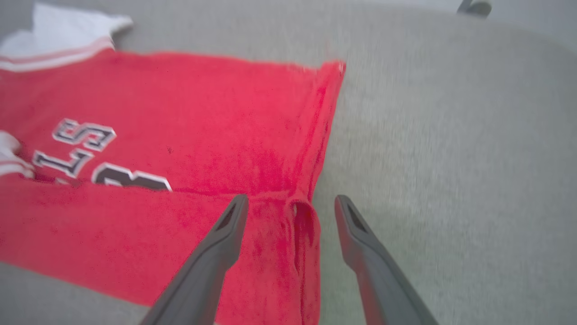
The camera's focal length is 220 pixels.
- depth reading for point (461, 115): 20.4 centimeters.
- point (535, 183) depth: 17.9 centimeters.
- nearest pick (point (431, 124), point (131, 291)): Point (131, 291).
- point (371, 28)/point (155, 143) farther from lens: Point (371, 28).
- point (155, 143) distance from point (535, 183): 33.9 centimeters.
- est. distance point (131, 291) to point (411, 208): 23.4 centimeters.
